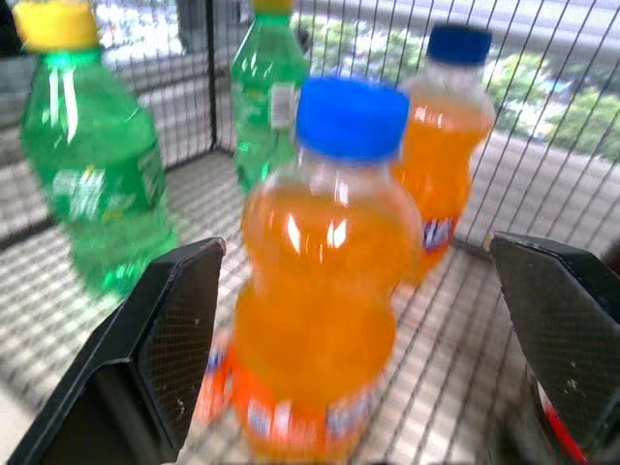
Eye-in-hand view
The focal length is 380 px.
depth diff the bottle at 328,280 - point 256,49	-16.3 centimeters.
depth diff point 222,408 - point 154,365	13.0 centimeters.
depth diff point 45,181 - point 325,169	9.2 centimeters.
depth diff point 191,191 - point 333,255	26.2 centimeters.
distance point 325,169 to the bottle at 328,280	2.8 centimeters.
